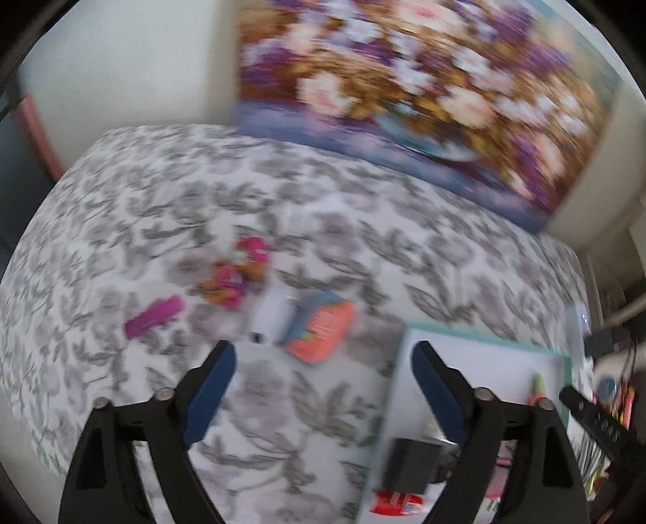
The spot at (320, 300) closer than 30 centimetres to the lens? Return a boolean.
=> True
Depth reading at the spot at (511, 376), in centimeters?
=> 22.1 centimetres.
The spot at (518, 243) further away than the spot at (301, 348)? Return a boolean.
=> True
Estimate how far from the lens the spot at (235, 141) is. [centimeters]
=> 36.6 centimetres.
